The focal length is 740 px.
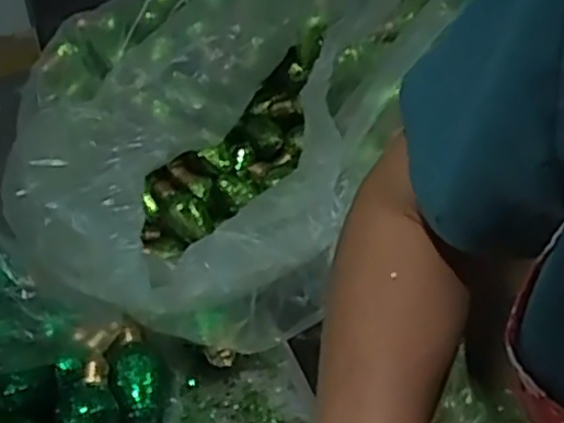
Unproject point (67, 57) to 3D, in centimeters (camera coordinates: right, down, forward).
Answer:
(-25.6, -18.4, 86.6)

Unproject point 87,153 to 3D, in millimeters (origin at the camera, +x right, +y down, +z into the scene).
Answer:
(-184, -55, 686)

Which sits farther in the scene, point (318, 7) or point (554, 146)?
point (318, 7)

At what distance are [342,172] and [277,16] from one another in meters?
0.260

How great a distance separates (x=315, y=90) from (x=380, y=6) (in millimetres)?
102

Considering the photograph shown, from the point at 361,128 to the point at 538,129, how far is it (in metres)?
0.425

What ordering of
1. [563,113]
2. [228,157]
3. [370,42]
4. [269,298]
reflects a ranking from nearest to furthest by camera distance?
1. [563,113]
2. [269,298]
3. [370,42]
4. [228,157]

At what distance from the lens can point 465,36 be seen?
336 millimetres

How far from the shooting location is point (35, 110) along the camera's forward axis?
75.7 centimetres

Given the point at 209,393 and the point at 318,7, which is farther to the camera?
the point at 318,7

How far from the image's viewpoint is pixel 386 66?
2.540ft

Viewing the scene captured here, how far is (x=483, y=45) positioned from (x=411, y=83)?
67 mm

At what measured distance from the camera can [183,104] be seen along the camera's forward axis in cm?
85.9

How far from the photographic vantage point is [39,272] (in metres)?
0.640

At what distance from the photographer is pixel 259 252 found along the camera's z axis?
2.012 ft

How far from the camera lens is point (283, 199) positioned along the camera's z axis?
0.676m

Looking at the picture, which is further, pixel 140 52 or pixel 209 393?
pixel 140 52

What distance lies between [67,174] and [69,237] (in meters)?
0.071

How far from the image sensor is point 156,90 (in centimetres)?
86.8

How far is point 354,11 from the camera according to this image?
711 mm

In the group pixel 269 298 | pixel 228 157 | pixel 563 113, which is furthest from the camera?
pixel 228 157

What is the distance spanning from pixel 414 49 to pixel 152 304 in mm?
401

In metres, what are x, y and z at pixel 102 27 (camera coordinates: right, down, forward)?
(-0.230, -0.235, 0.931)
